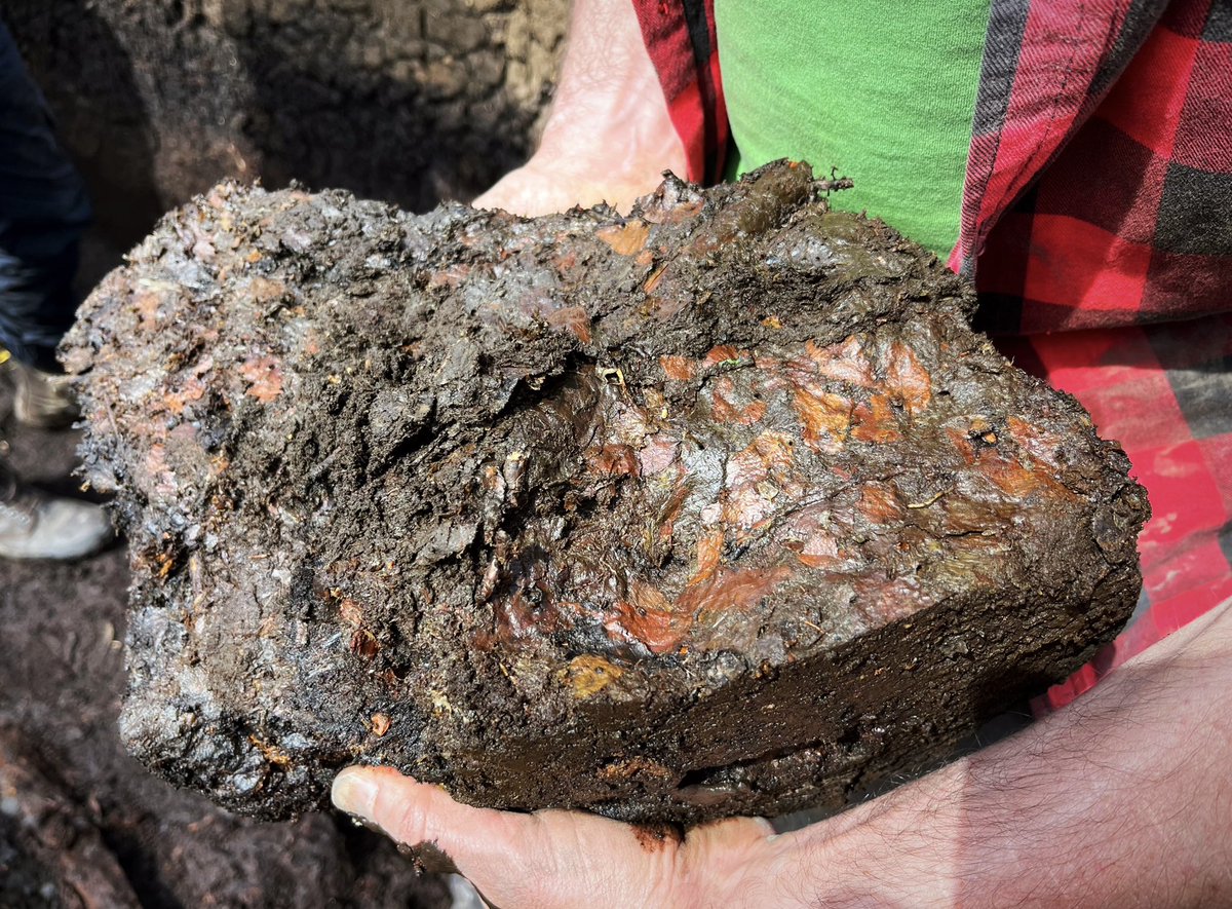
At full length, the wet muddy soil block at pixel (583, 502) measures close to 350 mm.
